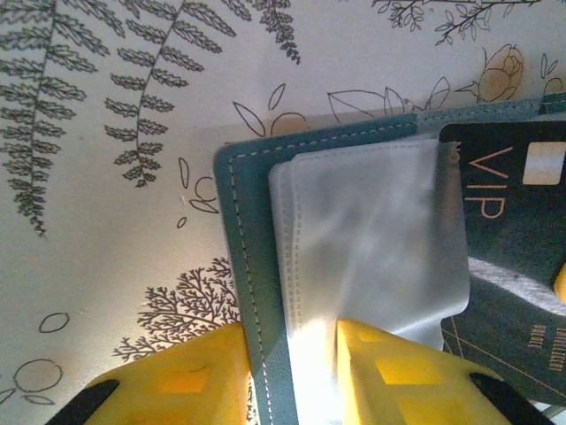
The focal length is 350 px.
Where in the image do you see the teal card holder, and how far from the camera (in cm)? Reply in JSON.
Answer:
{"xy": [248, 252], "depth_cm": 8.5}

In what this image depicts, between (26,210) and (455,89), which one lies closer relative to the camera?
(26,210)

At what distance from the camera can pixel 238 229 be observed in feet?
0.271

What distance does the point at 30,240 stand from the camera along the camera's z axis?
0.232 ft

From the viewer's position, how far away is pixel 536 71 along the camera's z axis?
111mm

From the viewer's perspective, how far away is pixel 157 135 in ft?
0.244

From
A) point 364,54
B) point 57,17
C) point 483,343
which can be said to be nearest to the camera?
point 57,17

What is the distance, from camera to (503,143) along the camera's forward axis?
0.288 feet

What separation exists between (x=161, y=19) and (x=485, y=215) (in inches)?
3.77

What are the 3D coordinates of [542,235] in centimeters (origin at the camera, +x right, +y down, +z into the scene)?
(6.9, 0.6, 9.2)

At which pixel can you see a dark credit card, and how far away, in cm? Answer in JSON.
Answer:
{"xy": [513, 221], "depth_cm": 9.5}

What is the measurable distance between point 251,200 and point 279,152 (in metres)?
0.013

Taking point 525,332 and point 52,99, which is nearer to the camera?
point 52,99

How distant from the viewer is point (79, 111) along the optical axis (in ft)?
0.223

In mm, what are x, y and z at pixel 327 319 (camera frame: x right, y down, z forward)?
(11, 28, 92)

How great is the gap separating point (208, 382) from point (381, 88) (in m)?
0.081

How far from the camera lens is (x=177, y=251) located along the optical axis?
3.27 inches

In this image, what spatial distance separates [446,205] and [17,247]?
0.106m

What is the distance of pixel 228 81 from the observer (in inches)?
3.03
